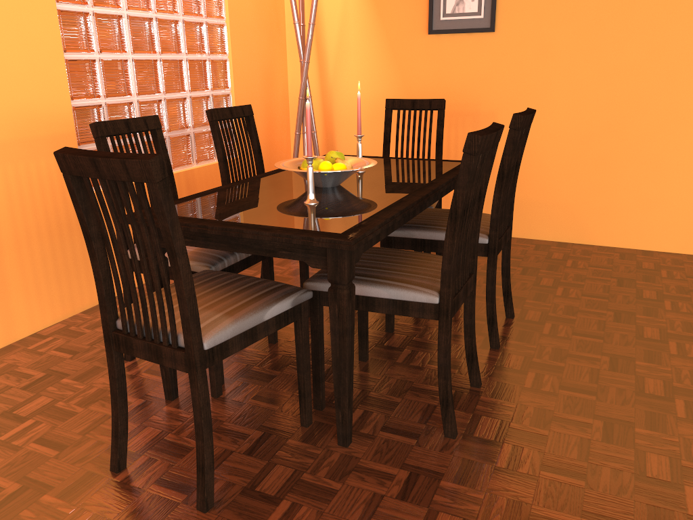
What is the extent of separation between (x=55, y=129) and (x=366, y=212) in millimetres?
1381

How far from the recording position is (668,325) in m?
2.26

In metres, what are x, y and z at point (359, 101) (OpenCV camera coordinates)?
(0.04, -0.57, 2.15)

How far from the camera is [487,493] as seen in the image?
1393 millimetres

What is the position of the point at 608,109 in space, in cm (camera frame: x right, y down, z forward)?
(133, -76, 305)

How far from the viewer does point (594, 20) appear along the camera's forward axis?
2.96 metres

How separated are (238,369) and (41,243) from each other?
0.95 m

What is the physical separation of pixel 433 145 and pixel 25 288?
2245mm

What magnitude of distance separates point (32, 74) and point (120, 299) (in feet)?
4.18

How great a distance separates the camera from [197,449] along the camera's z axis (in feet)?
4.38

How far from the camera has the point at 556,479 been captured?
4.71 ft

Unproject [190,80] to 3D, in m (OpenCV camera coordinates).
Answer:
(-0.77, -0.88, 2.95)

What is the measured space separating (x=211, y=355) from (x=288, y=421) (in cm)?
47

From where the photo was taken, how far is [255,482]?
4.74 feet

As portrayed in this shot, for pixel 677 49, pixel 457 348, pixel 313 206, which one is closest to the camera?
pixel 313 206

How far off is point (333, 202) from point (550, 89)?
1.92 m

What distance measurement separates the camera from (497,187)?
1950 millimetres

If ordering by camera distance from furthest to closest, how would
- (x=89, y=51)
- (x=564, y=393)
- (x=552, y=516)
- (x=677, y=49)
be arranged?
(x=677, y=49), (x=89, y=51), (x=564, y=393), (x=552, y=516)

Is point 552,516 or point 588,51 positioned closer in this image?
point 552,516

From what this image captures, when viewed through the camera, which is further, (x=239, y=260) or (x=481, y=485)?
(x=239, y=260)

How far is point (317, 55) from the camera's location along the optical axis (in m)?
3.62

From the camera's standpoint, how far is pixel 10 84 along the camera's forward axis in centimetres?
209

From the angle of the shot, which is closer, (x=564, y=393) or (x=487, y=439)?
(x=487, y=439)
